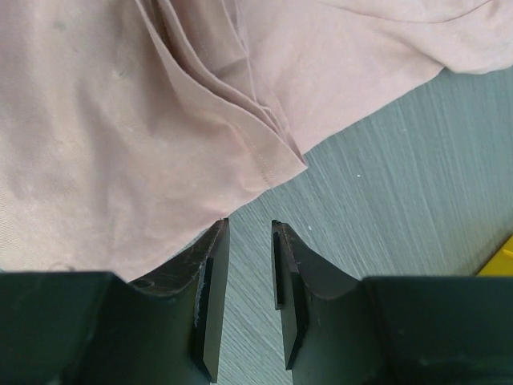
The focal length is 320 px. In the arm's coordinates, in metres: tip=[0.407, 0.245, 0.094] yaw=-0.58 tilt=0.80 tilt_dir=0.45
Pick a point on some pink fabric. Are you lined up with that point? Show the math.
Pink fabric: at (152, 115)
Where the gripper would land if lowered straight down: (208, 202)
Offset right in the image ≈ -0.034 m
Offset up in the image ≈ 0.053 m
Image right, in the arm's axes = (cos(yaw), sin(yaw)) = (cos(-0.58), sin(-0.58)) = (0.836, -0.548)
Image up, in the arm's axes = (-sin(yaw), cos(yaw)) = (0.548, 0.836)
Move = offset right × image right + offset up × image up = -0.034 × (0.836, -0.548) + 0.053 × (0.548, 0.836) = (0.001, 0.063) m
New position = tip + move = (0.407, 0.245) + (0.001, 0.063) = (0.408, 0.308) m
Length of the move = √(0.001² + 0.063²) = 0.063 m
Lined up (within 0.02 m)? 0.063 ≥ 0.02, so no
